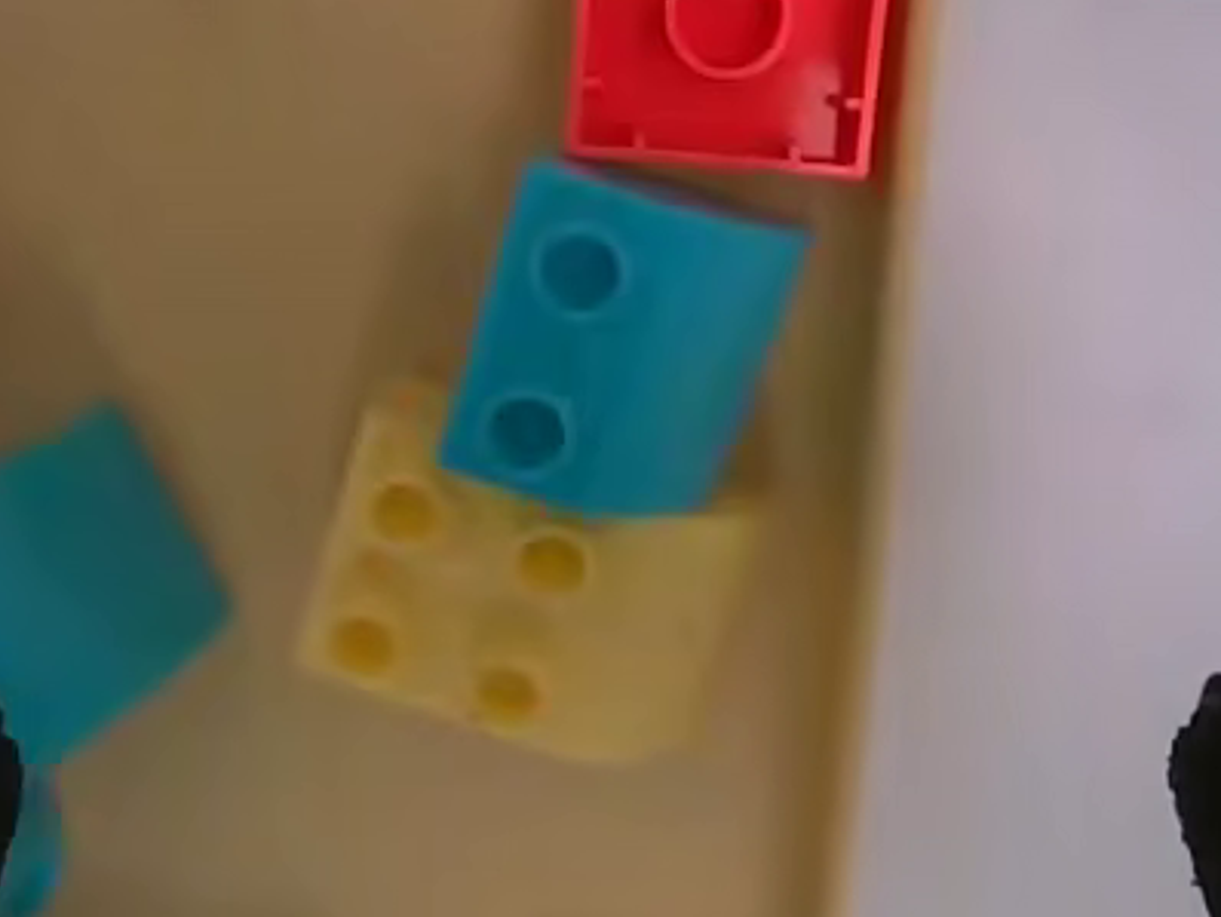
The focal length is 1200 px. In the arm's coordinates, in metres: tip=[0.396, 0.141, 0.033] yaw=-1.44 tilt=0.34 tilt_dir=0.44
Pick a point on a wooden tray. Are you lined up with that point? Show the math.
Wooden tray: pixel (842, 820)
Spot straight below the gripper: (619, 580)
Offset right in the picture ≈ 0.028 m
Offset up in the picture ≈ -0.040 m
Picture right, in the arm's axes = (cos(yaw), sin(yaw)) = (cos(-1.44), sin(-1.44)) = (0.130, -0.991)
Picture up, in the arm's axes = (-sin(yaw), cos(yaw)) = (0.991, 0.130)
Move = offset right × picture right + offset up × picture up = 0.028 × (0.130, -0.991) + (-0.040) × (0.991, 0.130) = (-0.036, -0.033) m
Target = tip + move = (0.396, 0.141) + (-0.036, -0.033) = (0.360, 0.108) m
Distance to move = √((-0.036)² + (-0.033)²) = 0.049 m
Lined up (within 0.02 m)? 0.049 ≥ 0.02, so no
